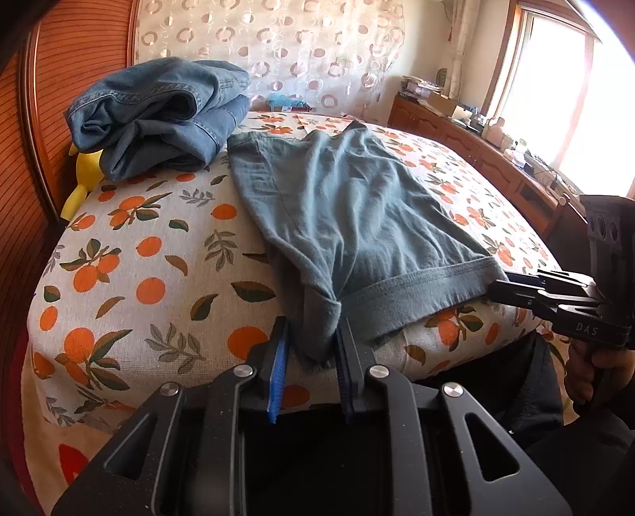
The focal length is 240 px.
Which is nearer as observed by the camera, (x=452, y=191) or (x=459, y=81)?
(x=452, y=191)

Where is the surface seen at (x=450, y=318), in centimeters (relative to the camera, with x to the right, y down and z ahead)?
(9.5, 3.5, 14.6)

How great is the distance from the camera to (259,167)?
0.723 ft

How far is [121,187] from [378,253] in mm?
242

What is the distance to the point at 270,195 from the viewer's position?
0.192 meters

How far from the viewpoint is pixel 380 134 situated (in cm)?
40.8

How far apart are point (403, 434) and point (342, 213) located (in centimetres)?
16.0

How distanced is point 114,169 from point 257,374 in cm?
20.7

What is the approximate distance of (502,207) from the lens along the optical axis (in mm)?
319

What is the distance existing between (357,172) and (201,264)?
7.05 inches

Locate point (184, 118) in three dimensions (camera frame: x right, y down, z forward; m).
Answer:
(-0.110, -0.129, 0.164)

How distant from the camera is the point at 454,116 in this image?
1286 millimetres

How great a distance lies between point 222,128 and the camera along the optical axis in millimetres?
229

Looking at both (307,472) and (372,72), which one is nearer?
(307,472)

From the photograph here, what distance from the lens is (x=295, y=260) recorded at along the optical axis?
0.441 feet

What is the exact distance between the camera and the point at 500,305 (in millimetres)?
162

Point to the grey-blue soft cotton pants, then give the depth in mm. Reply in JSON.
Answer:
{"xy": [349, 222], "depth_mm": 176}
